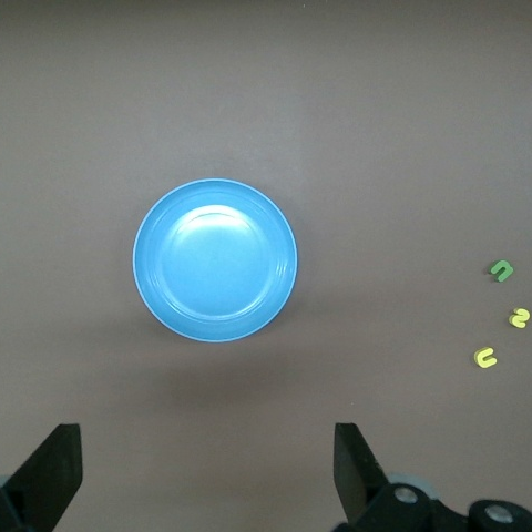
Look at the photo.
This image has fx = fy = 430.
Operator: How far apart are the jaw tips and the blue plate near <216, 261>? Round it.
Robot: 38 cm.
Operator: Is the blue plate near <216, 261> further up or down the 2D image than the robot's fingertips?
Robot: Up.
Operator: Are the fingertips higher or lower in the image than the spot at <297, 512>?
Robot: Higher.
